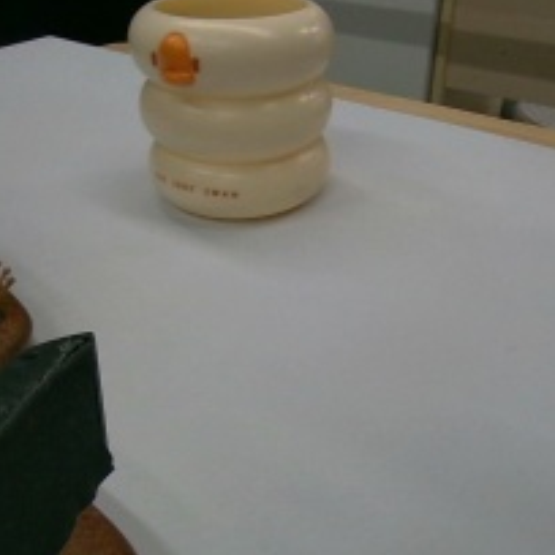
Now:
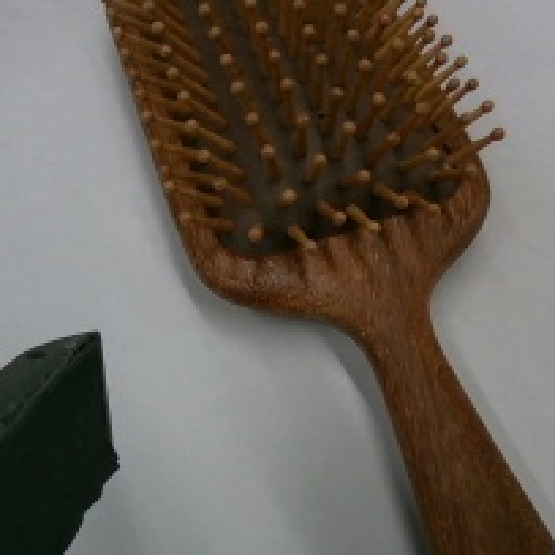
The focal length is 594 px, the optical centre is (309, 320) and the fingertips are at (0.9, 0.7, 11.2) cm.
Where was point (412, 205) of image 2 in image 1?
out of view
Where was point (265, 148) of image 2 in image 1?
out of view
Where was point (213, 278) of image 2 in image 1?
out of view
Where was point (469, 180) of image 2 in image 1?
[9, 315]
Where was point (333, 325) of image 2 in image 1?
out of view
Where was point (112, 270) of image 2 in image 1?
out of view
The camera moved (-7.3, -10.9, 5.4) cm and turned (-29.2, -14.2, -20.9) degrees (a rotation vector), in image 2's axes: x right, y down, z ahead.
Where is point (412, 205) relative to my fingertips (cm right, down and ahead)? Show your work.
In image 1: out of view, so can't triangulate
Depth by eye ≈ 14.6 cm
Right of the camera = (x − centre x) × depth ÷ focal length = (412 − 309) × 14.6 ÷ 594 = 2.5 cm
Down from the camera = (y − centre y) × depth ÷ focal length = (205 − 320) × 14.6 ÷ 594 = -2.8 cm
Offset = (right, down, depth) − fingertips = (2.5, -2.8, 14.6) − (0.9, 0.7, 11.2) = (1.6, -3.5, 3.4) cm
Between the fingers? no
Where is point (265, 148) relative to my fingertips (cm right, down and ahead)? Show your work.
In image 1: out of view, so can't triangulate
Depth by eye ≈ 14.6 cm
Right of the camera = (x − centre x) × depth ÷ focal length = (265 − 309) × 14.6 ÷ 594 = -1.1 cm
Down from the camera = (y − centre y) × depth ÷ focal length = (148 − 320) × 14.6 ÷ 594 = -4.2 cm
Offset = (right, down, depth) − fingertips = (-1.1, -4.2, 14.6) − (0.9, 0.7, 11.2) = (-2.0, -4.9, 3.4) cm
Between the fingers? no
